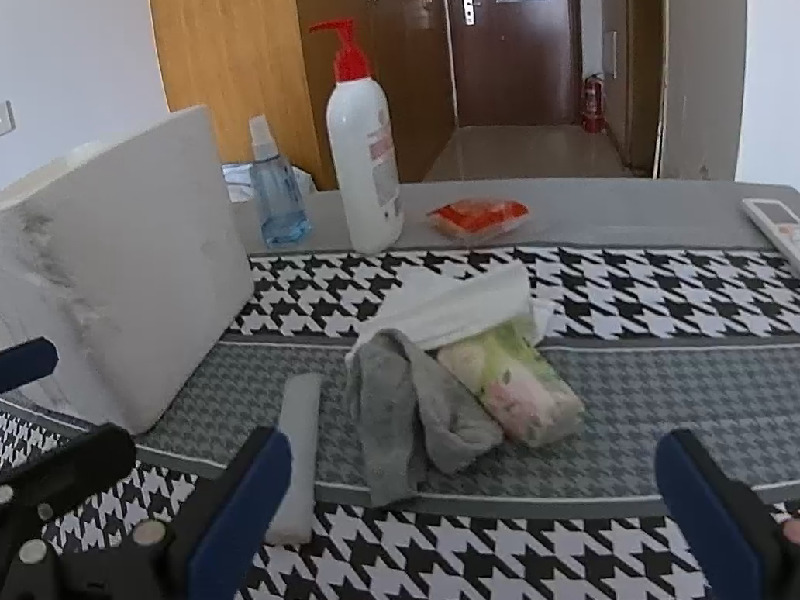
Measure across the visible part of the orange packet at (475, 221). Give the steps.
Real size ≈ 8.6 cm
Edge pixels: (429, 221), (523, 221)
Apparent size = 523 - 429 = 94 px
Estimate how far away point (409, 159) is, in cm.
246.0
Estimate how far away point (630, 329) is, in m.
0.291
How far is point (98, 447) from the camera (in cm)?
10.2
